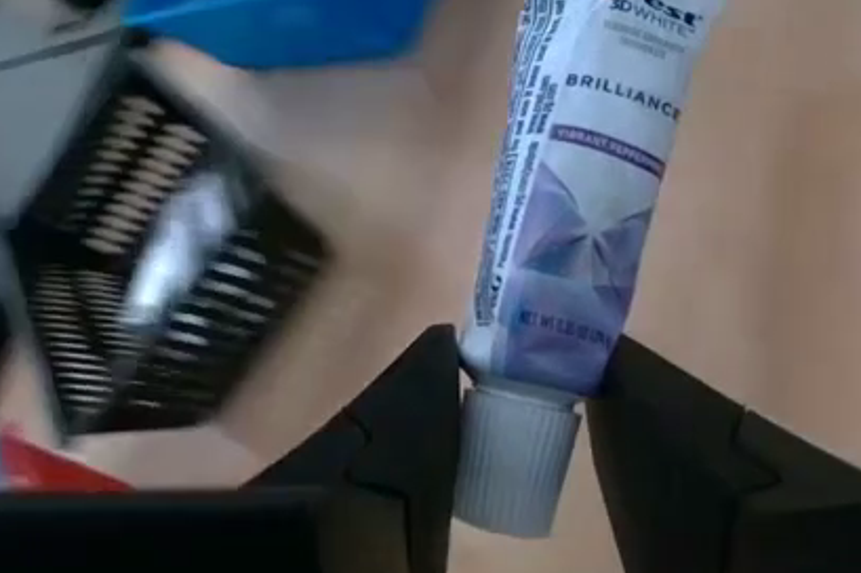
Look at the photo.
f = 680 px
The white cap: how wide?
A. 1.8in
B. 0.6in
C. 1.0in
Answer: B.
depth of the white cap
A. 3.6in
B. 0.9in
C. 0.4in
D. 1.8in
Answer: A.
